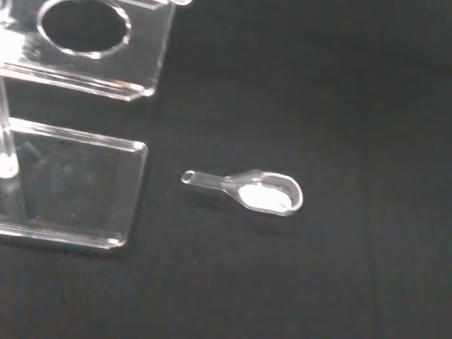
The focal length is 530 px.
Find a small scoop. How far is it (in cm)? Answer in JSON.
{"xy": [260, 192], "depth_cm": 46.8}
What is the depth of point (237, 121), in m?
0.516
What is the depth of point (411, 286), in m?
0.473
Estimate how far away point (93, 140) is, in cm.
45.8
